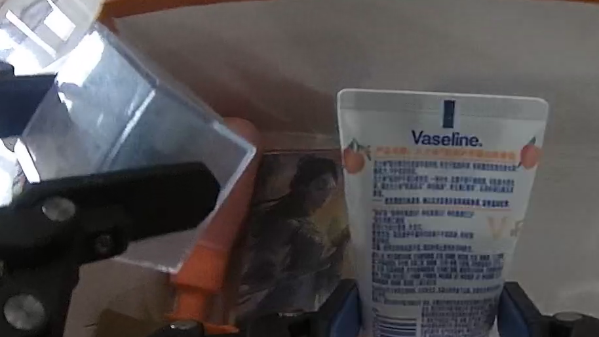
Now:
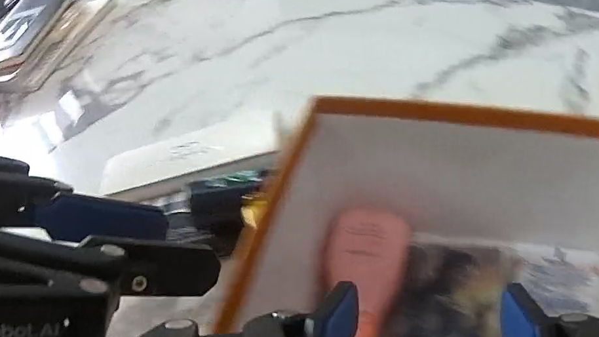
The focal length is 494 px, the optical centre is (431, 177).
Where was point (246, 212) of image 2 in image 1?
hidden
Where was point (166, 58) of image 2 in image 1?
out of view
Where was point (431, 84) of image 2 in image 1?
out of view
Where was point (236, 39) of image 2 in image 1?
out of view
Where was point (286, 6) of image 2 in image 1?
out of view
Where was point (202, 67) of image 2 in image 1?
out of view
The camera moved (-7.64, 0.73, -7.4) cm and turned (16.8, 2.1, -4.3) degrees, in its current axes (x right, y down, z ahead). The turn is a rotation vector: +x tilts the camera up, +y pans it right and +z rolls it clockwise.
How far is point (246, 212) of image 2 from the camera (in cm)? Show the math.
Same point in image 1: hidden, so can't triangulate
Depth by eye ≈ 28.3 cm
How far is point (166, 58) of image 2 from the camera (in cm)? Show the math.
Same point in image 1: out of view, so can't triangulate
Depth by eye ≈ 49.3 cm
